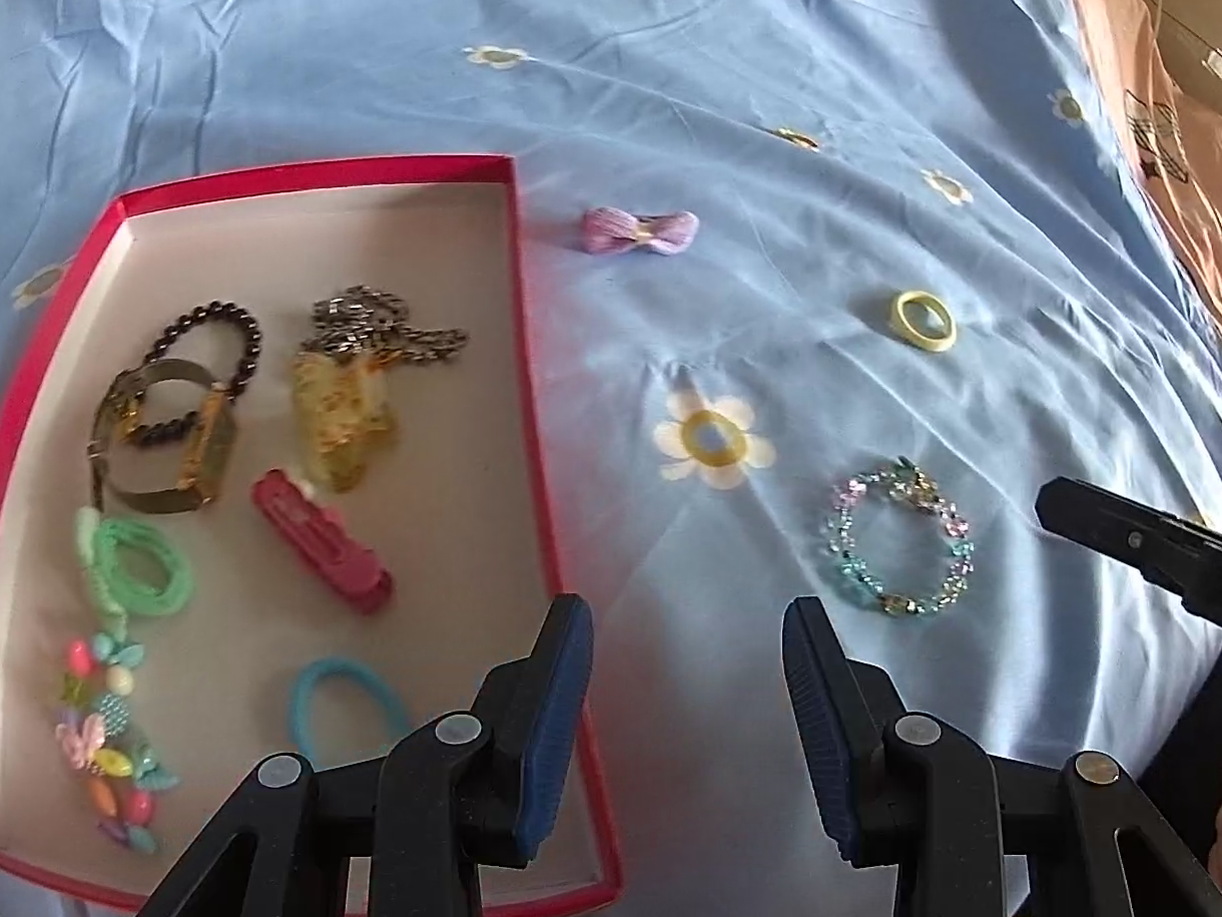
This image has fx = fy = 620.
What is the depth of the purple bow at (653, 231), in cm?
27.2
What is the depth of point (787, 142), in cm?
33.9
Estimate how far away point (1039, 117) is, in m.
0.503
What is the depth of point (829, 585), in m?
0.198
